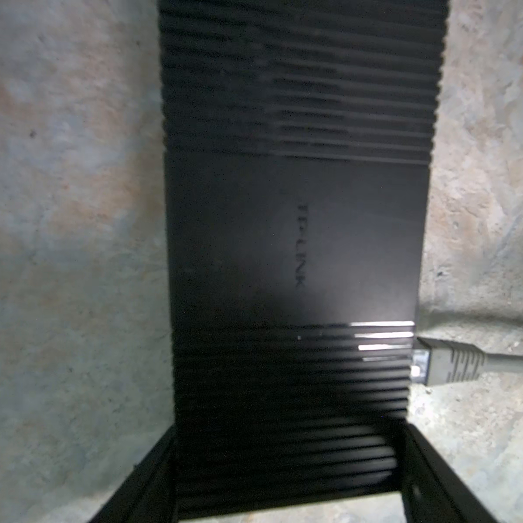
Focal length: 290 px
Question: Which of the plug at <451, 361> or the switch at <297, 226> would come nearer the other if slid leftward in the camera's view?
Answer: the plug

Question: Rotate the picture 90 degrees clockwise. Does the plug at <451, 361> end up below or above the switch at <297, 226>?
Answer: below

